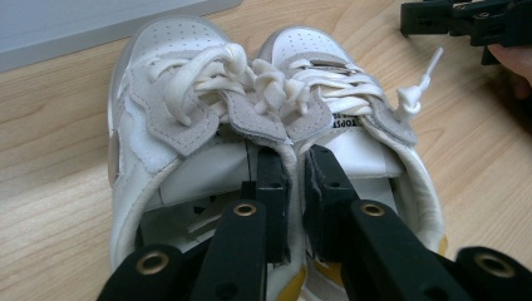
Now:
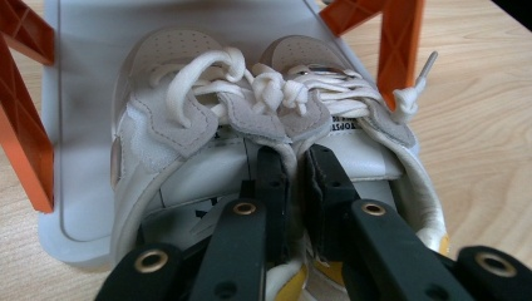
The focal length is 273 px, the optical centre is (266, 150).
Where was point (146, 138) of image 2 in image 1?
moved
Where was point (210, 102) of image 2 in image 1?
moved
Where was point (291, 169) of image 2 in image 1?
moved
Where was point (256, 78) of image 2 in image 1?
moved
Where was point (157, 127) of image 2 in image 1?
moved
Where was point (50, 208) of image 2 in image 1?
out of view
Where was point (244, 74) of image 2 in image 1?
moved
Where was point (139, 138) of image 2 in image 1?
moved
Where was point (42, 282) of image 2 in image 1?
out of view
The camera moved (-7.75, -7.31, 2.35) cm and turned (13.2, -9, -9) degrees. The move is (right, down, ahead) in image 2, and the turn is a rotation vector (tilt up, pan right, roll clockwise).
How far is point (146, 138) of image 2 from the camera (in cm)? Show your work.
Same point in image 1: it moved, so can't triangulate
Estimated depth ≈ 8.8 cm
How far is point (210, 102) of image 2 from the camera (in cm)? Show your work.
Same point in image 1: it moved, so can't triangulate
Estimated depth ≈ 10.2 cm
